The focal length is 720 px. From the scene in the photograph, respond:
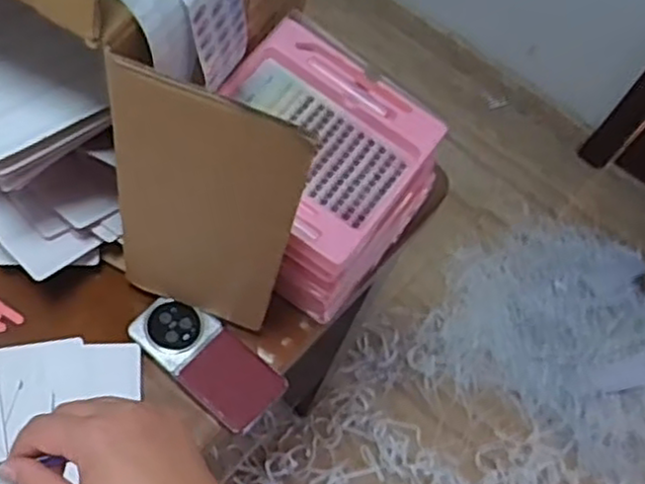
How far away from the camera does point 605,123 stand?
2.015 metres

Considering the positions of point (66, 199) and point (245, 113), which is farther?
point (66, 199)

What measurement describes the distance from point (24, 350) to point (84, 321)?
0.069 meters

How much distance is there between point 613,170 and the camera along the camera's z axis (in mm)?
2029

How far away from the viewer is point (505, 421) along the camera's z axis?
1.633 metres

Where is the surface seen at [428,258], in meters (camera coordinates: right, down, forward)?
(0.241, 0.051, 1.811)

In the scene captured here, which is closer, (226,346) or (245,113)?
(245,113)

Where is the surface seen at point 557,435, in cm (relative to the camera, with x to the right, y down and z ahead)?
(51.2, 43.8, 165.5)

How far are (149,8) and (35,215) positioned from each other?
0.283 metres

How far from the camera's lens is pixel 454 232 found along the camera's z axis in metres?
1.848

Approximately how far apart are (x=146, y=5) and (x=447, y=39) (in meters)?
1.816

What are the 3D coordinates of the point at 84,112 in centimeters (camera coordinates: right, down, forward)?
(-19.7, -10.4, 59.6)

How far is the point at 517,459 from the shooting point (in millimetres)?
1599

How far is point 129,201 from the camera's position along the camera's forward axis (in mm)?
635

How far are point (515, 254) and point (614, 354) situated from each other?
332 millimetres

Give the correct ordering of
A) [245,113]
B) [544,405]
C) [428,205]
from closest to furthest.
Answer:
[245,113] < [428,205] < [544,405]

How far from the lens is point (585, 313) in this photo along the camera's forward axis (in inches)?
67.19

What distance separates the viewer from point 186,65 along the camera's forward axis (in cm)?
58.0

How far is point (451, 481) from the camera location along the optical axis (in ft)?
5.056

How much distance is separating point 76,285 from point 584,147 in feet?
5.321

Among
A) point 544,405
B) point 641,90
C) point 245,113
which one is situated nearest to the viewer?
point 245,113

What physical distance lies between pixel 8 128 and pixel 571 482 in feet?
4.724

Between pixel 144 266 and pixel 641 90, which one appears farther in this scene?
pixel 641 90
